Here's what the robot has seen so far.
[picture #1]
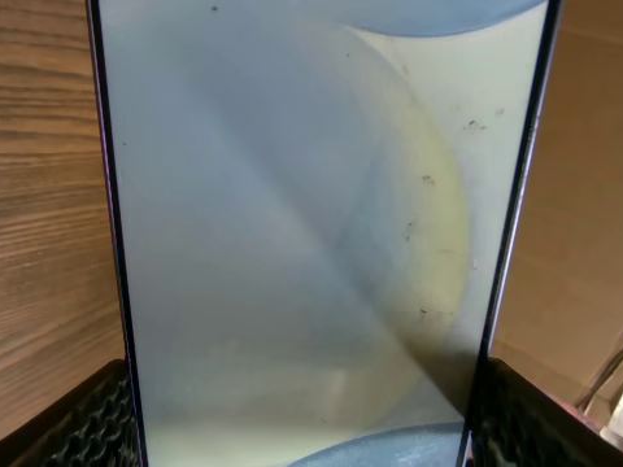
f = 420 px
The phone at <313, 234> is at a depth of 8 centimeters.
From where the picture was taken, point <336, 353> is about 9 centimeters away.
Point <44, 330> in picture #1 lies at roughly 26 centimeters from the camera.
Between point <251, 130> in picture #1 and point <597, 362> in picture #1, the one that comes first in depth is point <251, 130> in picture #1.
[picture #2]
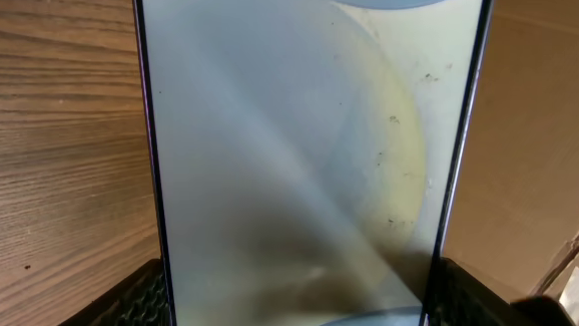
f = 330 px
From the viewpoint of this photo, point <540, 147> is 70 centimeters away.
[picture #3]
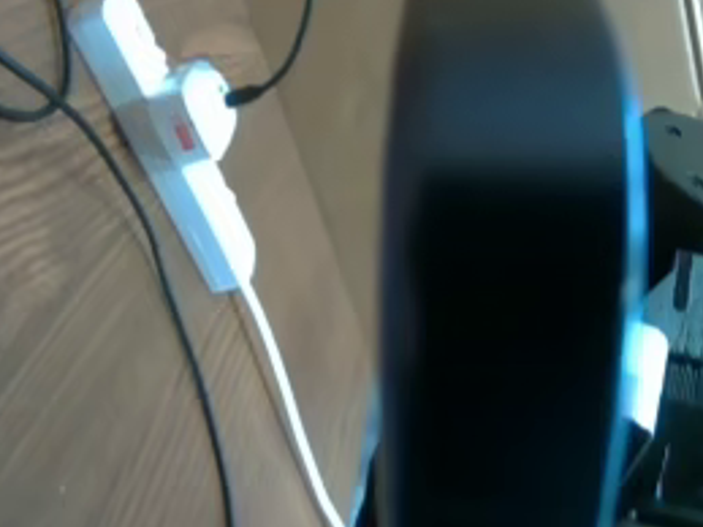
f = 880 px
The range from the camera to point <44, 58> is 48 centimeters.
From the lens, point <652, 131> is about 26 centimeters away.
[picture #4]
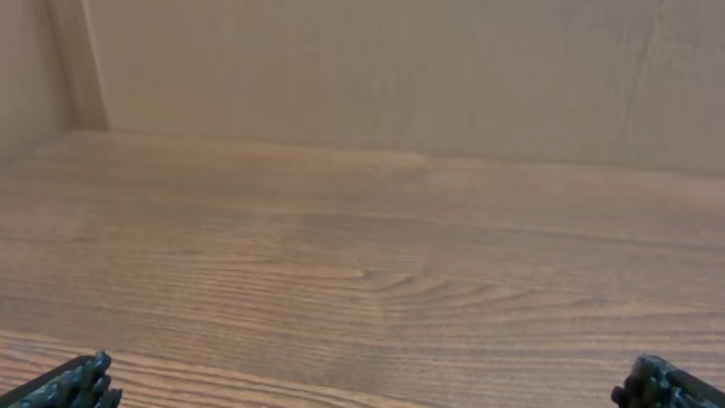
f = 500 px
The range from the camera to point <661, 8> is 51 centimeters.
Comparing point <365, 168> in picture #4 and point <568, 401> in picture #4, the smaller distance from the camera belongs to point <568, 401> in picture #4.
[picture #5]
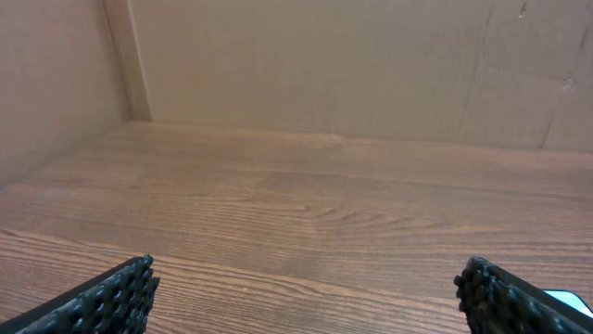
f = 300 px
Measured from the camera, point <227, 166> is 51 centimeters away.
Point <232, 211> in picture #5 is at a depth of 40 centimeters.
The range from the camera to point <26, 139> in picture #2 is 19 centimeters.
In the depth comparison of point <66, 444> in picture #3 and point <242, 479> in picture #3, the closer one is point <66, 444> in picture #3.
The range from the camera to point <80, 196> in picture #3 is 48 centimeters.
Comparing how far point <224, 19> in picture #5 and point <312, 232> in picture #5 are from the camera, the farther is point <224, 19> in picture #5.
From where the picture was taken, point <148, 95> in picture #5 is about 68 centimeters away.
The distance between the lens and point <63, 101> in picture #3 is 48 centimeters.
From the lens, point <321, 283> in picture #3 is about 91 centimeters away.
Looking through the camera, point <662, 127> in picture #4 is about 56 centimeters away.
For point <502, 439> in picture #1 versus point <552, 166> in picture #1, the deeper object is point <552, 166> in picture #1.
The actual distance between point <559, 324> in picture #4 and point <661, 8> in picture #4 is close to 36 centimeters.
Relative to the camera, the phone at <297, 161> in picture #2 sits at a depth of 8 centimeters.
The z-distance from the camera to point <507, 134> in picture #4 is 60 centimeters.
